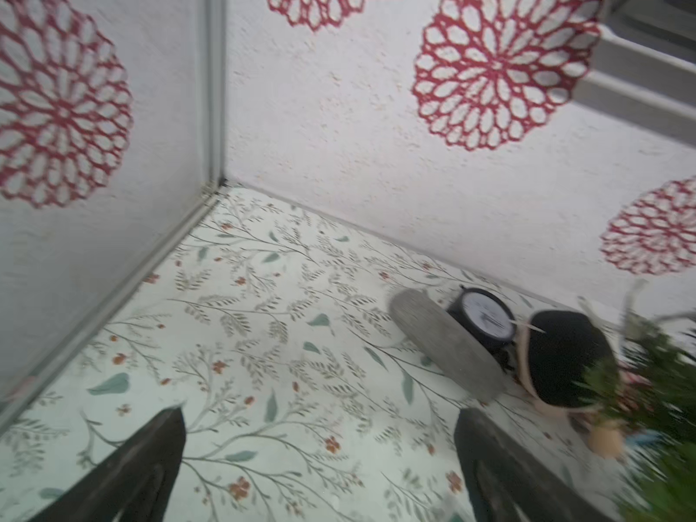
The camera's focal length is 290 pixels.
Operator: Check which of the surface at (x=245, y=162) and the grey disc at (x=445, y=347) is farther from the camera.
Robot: The surface at (x=245, y=162)
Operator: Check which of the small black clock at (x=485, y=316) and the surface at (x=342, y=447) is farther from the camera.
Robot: The small black clock at (x=485, y=316)
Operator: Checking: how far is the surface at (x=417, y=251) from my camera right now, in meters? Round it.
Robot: ~0.53 m
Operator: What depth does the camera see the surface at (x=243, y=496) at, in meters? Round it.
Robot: ~0.24 m
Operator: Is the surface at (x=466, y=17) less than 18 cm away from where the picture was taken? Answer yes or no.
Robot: No
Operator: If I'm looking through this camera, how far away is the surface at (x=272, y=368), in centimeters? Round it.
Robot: ~32 cm
